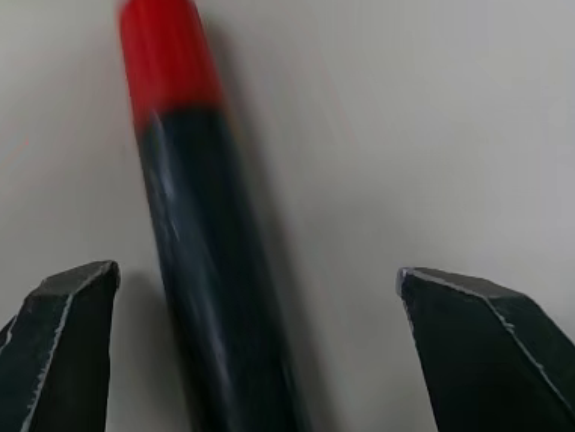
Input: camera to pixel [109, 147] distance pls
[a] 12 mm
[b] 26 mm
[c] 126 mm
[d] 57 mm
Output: [c]
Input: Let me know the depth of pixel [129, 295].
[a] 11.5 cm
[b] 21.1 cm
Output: [a]
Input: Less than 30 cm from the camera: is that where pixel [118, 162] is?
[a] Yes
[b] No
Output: [a]
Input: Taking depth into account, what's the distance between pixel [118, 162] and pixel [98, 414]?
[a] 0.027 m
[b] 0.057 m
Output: [b]
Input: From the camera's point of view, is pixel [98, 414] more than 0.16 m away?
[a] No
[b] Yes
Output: [a]
